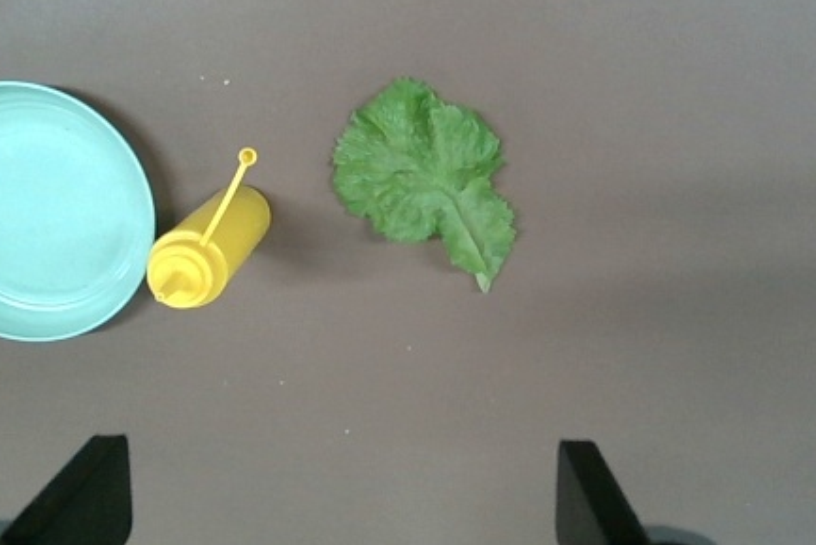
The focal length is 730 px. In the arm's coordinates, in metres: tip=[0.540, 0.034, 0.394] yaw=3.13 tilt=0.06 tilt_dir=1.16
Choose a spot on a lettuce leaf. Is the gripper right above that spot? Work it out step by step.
Lettuce leaf: at (417, 159)
Going straight down, the gripper lands at: (391, 183)
Error right in the image: about 0.019 m
Error up in the image: about 0.018 m
Image right, in the arm's axes = (cos(yaw), sin(yaw)) = (cos(3.13), sin(3.13)) = (-1.000, 0.012)
Image up, in the arm's axes = (-sin(yaw), cos(yaw)) = (-0.012, -1.000)
Move = error right * image right + error up * image up = 0.019 * (-1.000, 0.012) + 0.018 * (-0.012, -1.000) = (-0.019, -0.018) m
Target = tip + move = (0.540, 0.034) + (-0.019, -0.018) = (0.521, 0.016) m
Distance to move = sqrt((-0.019)^2 + (-0.018)^2) = 0.026 m
Lined up (within 0.02 m)? 0.026 >= 0.02, so no
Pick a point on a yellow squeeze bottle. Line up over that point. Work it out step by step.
Yellow squeeze bottle: at (195, 259)
Going straight down, the gripper lands at: (391, 183)
Error right in the image: about -0.108 m
Error up in the image: about -0.019 m
Image right, in the arm's axes = (cos(yaw), sin(yaw)) = (cos(3.13), sin(3.13)) = (-1.000, 0.012)
Image up, in the arm's axes = (-sin(yaw), cos(yaw)) = (-0.012, -1.000)
Move = error right * image right + error up * image up = -0.108 * (-1.000, 0.012) + (-0.019) * (-0.012, -1.000) = (0.108, 0.018) m
Target = tip + move = (0.540, 0.034) + (0.108, 0.018) = (0.648, 0.052) m
Distance to move = sqrt(0.108^2 + 0.018^2) = 0.109 m
Lined up before moving (within 0.02 m)? 0.109 >= 0.02, so no
